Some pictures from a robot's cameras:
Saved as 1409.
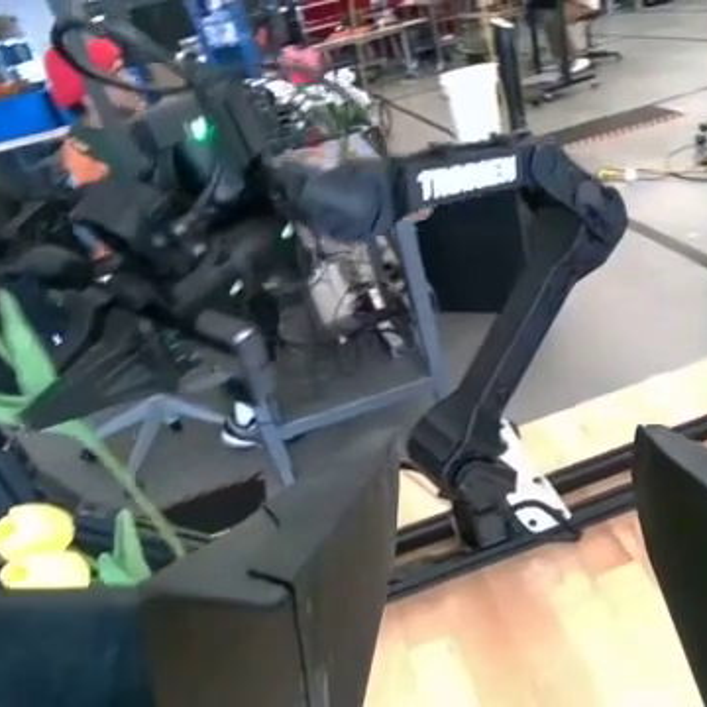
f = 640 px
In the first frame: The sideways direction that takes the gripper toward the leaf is left.
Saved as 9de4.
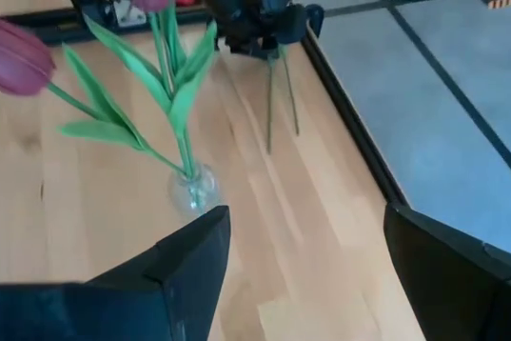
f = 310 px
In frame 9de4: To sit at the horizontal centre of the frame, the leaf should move right.
